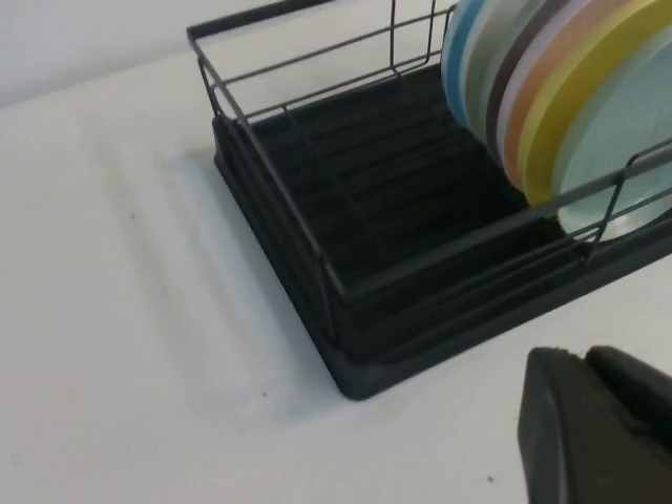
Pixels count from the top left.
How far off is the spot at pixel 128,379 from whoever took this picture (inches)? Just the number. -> 19.3
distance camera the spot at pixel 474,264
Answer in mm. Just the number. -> 497
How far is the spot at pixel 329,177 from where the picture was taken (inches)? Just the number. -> 22.9
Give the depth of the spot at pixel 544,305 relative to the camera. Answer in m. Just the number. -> 0.480
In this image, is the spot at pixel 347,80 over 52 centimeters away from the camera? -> yes
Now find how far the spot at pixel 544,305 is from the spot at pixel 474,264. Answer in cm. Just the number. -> 6.0
